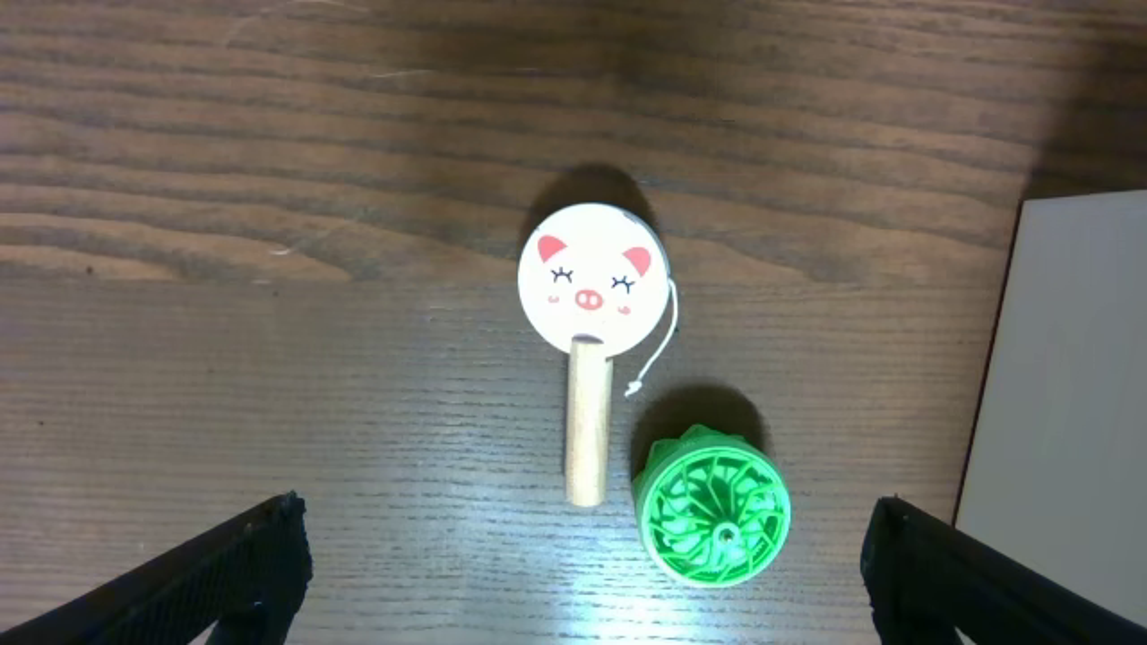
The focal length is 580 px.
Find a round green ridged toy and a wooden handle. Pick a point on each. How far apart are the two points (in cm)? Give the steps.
Round green ridged toy: at (710, 493), depth ≈ 19.0 cm
Wooden handle: at (592, 366), depth ≈ 19.1 cm
Difference in the image plane ≈ 5.7 cm
Depth difference = 19.1 - 19.0 = 0.1 cm
Distance = √(difference in the image plane² + depth difference²) = √(5.7² + 0.1²) = 5.7 cm
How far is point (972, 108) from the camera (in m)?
0.201
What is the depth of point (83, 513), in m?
0.214
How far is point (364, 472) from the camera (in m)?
0.214
